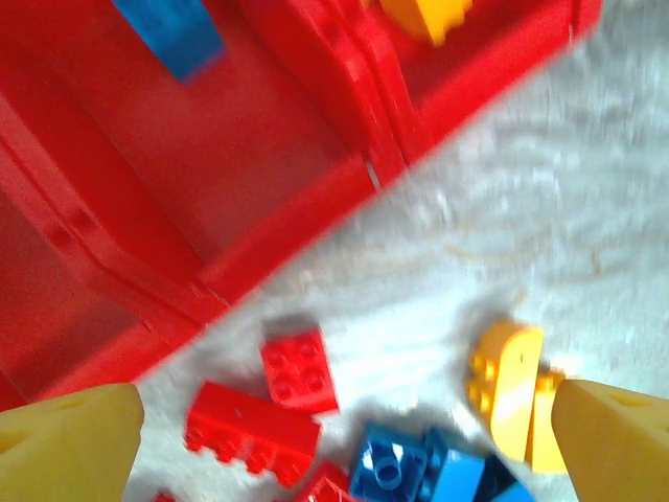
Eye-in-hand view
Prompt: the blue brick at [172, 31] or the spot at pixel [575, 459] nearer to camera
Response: The spot at pixel [575, 459]

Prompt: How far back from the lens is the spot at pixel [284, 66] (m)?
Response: 0.22 meters

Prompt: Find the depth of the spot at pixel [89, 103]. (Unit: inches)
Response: 9 inches

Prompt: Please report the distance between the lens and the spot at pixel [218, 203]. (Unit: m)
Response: 0.22 meters

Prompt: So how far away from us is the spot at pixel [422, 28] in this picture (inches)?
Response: 8 inches

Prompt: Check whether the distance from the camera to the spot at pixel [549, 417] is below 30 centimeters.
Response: Yes

